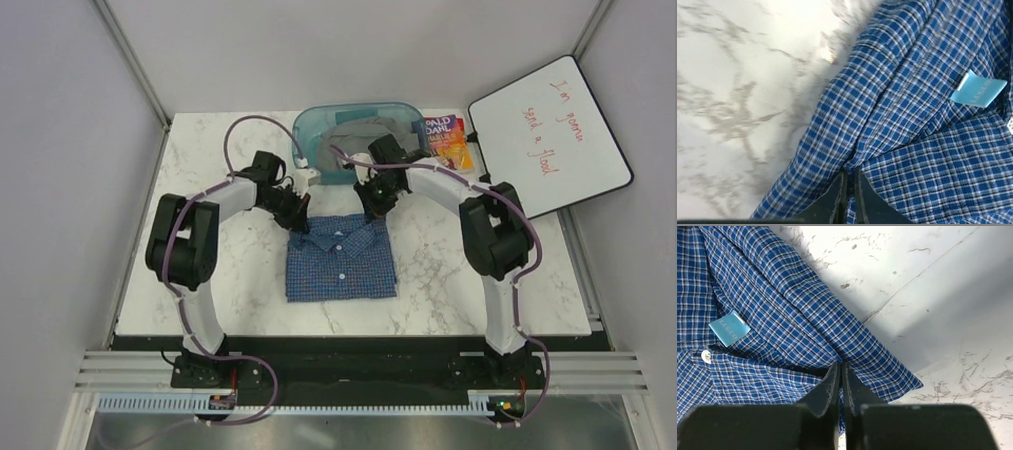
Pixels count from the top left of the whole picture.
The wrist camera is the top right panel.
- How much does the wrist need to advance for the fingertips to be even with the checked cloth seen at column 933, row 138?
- I'd say 0.014 meters.
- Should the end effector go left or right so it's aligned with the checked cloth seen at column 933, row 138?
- For the checked cloth seen at column 933, row 138, it's right.
